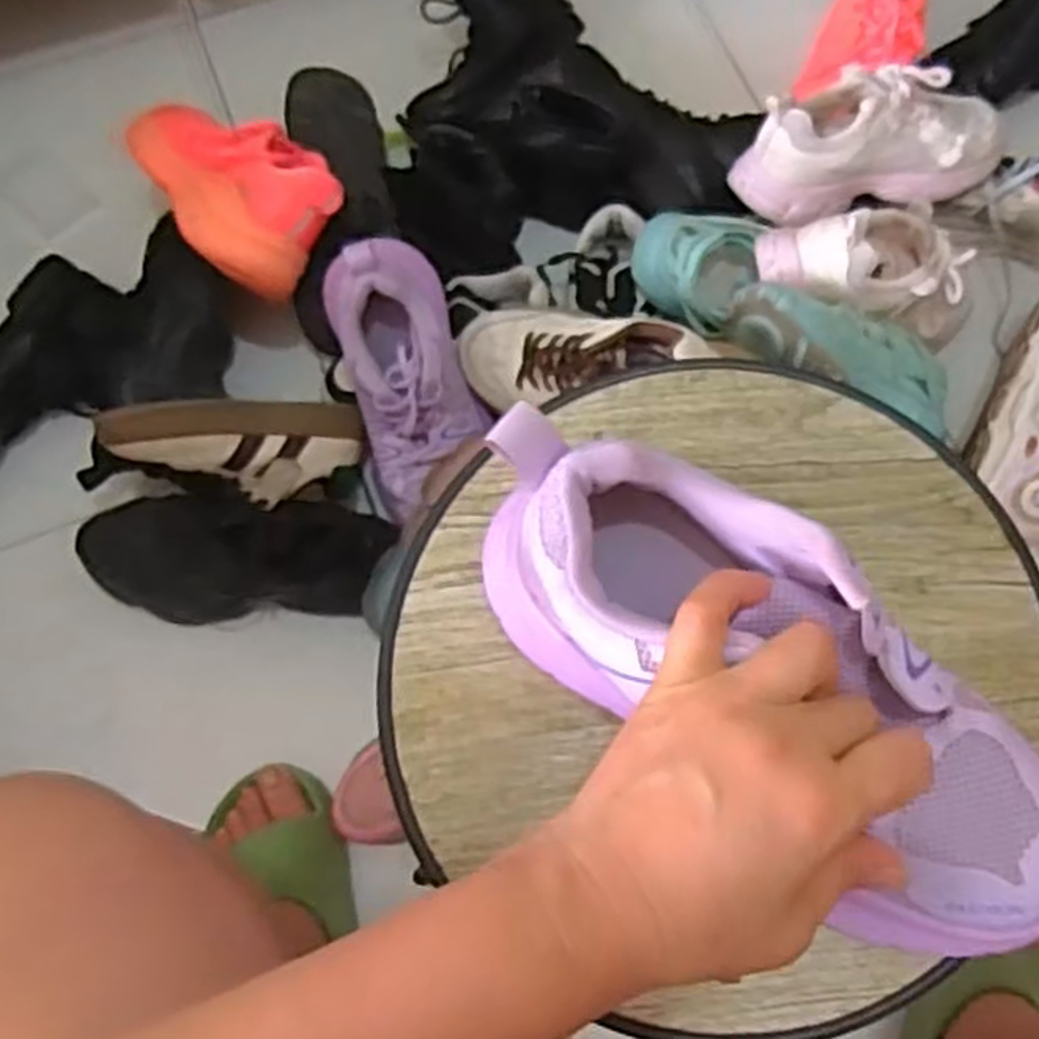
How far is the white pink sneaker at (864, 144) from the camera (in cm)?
86.1
